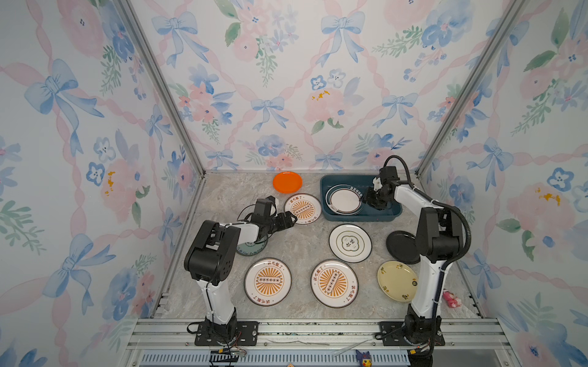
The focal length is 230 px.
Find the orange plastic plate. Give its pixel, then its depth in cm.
(285, 182), 118.3 cm
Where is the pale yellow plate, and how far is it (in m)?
(398, 281), 0.862 m
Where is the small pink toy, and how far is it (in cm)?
(453, 302), 79.3 cm
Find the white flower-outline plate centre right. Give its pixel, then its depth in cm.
(348, 243), 96.3 cm
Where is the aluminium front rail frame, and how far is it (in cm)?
(281, 342), 74.1 cm
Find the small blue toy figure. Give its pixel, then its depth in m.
(365, 358), 0.688 m
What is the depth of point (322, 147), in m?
1.153
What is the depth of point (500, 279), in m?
0.773
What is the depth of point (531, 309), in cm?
66.6
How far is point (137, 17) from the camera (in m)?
0.738
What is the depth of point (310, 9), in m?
0.738
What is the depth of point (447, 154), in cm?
106.0
